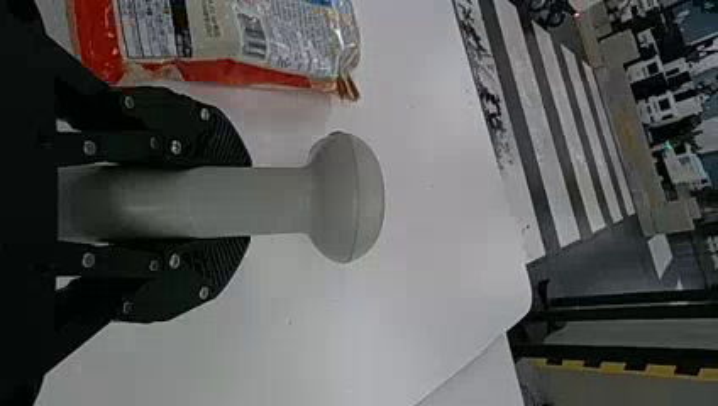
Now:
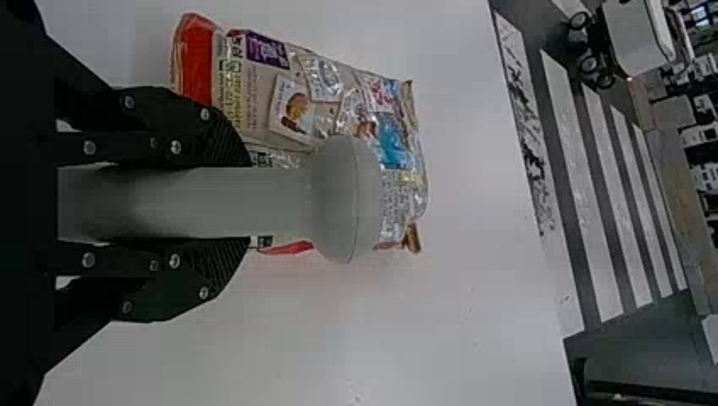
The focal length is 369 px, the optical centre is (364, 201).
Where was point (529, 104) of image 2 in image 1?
[481, 42]
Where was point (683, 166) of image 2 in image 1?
[629, 100]
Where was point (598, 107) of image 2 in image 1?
[549, 47]
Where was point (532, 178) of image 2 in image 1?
[489, 115]
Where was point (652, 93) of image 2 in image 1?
[599, 30]
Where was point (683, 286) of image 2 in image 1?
[631, 212]
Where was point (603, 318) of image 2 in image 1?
[562, 244]
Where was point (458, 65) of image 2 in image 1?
out of view
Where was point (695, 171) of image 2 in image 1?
[640, 106]
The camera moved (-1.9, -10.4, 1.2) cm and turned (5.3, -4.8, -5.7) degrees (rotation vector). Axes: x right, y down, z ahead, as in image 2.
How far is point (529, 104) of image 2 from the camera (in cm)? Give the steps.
Same point in image 1: (481, 42)
Lens distortion: small
Corrected for the turn = (481, 42) rotated by (-5.3, 4.8, 5.7) degrees = (525, 90)
Parallax in y = 90 − 104 = -14 px
Pixels from centre = 90 − 201 = -111 px
Depth = (focal length × move down − pixels from centre × move ahead) ÷ parallax = (369 × (-10.4) − (-111) × 1.2) ÷ (-14) = (-3837.6 − (-133.2)) ÷ (-14) = -3704.4 ÷ (-14) = 264.6 cm
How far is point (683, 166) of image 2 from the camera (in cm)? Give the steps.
Same point in image 1: (629, 100)
Lens distortion: small
Corrected for the turn = (629, 100) rotated by (-5.3, 4.8, 5.7) degrees = (681, 160)
Parallax in y = 160 − 166 = -6 px, too small to triangulate
Depth by eye ≈ 583.1 cm
